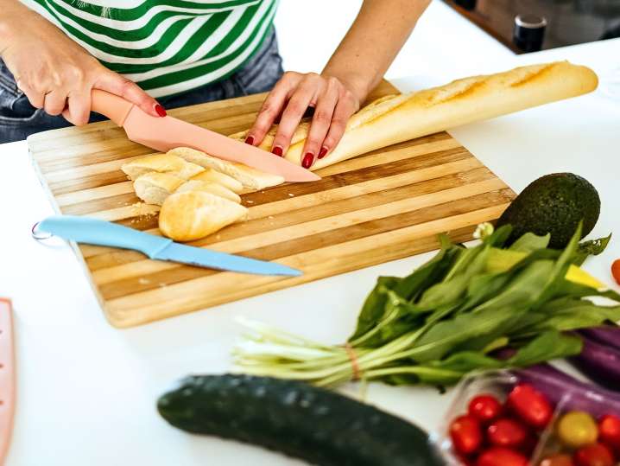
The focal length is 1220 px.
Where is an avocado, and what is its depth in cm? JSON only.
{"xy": [553, 208], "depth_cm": 100.3}
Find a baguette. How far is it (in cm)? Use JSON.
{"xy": [446, 108], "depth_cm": 120.5}
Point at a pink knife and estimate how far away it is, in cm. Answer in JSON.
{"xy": [192, 137], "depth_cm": 115.2}
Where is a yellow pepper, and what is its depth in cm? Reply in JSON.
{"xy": [516, 256], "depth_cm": 94.2}
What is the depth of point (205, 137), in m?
1.15
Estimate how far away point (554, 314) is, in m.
0.92
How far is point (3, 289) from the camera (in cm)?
103.5
